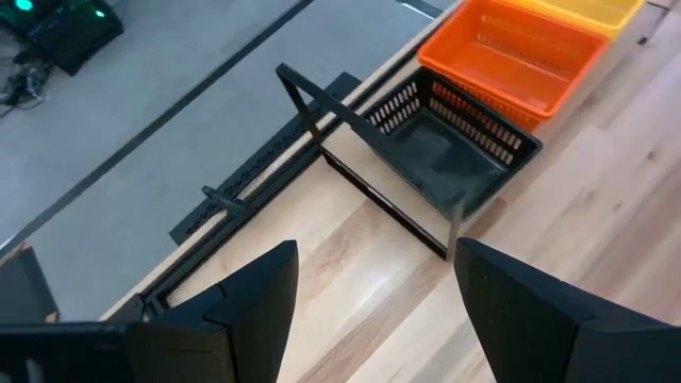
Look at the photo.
The distance between the lens and the point at (222, 134) is 1.67 m.
Seen from the camera, of the point at (212, 169) and the point at (513, 81) the further one is the point at (212, 169).
From where the picture was taken, the point at (73, 206) is about 1.67 m away.
Measured point to point, the point at (52, 52) and the point at (212, 169) are 1.37 m apart.
In the real scene, the point at (222, 134) and the point at (73, 206) are separated by 0.81 m, point to point.
The camera is separated from the point at (156, 213) by 1.55 m.
Straight-line distance, the point at (432, 231) to the point at (513, 81): 0.22 m.
The depth of the point at (52, 52) is 2.00 m.
